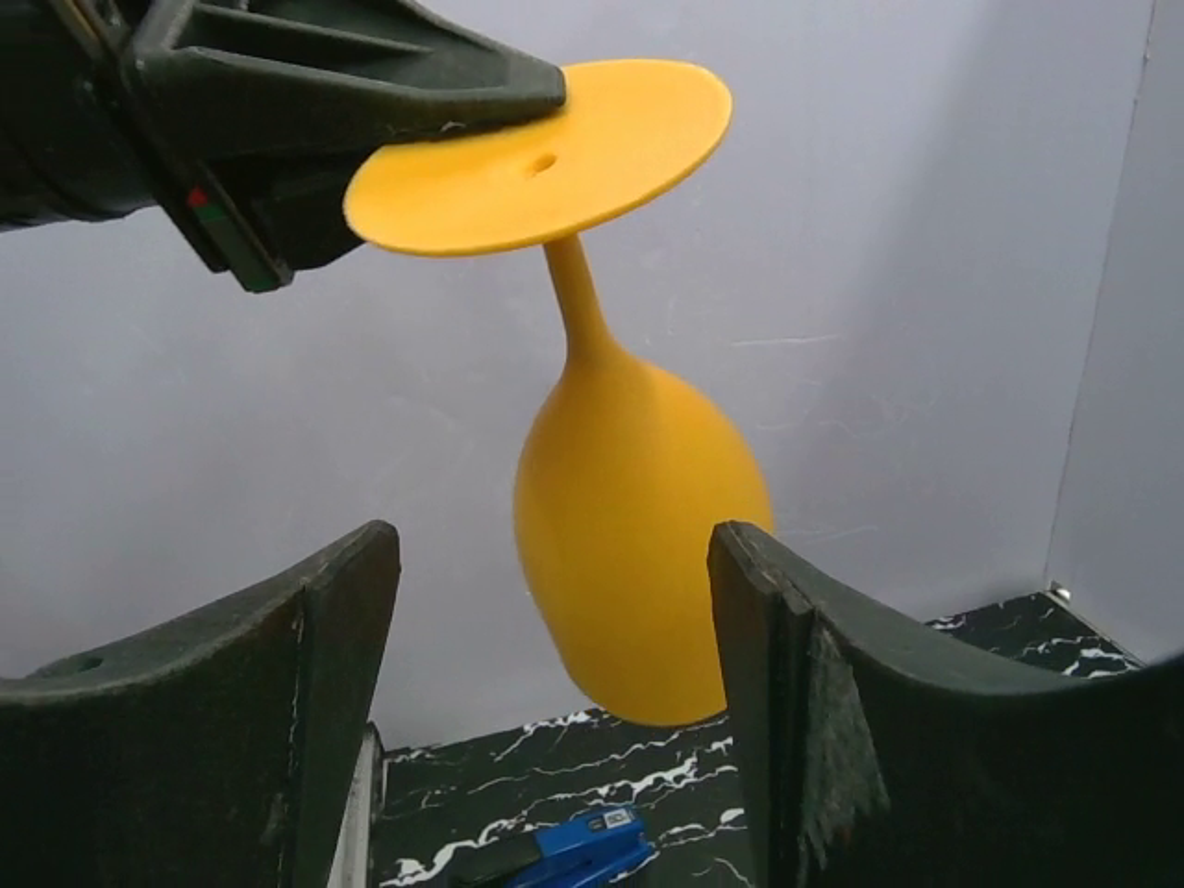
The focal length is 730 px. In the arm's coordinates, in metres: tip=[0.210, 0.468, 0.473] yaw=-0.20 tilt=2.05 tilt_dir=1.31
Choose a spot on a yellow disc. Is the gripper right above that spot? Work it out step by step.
Yellow disc: pixel (639, 124)
Going straight down, the gripper lands at: (553, 532)
Error right in the image ≈ 0.025 m
Error up in the image ≈ 0.014 m
Image right, in the arm's axes = (cos(yaw), sin(yaw)) = (cos(-0.20), sin(-0.20)) = (0.980, -0.199)
Image up, in the arm's axes = (-sin(yaw), cos(yaw)) = (0.199, 0.980)
Move = error right × image right + error up × image up = 0.025 × (0.980, -0.199) + 0.014 × (0.199, 0.980) = (0.027, 0.009) m
Goal = tip + move = (0.210, 0.468) + (0.027, 0.009) = (0.237, 0.477) m
Length of the move = √(0.027² + 0.009²) = 0.028 m
Lined up (within 0.02 m)? 0.028 ≥ 0.02, so no
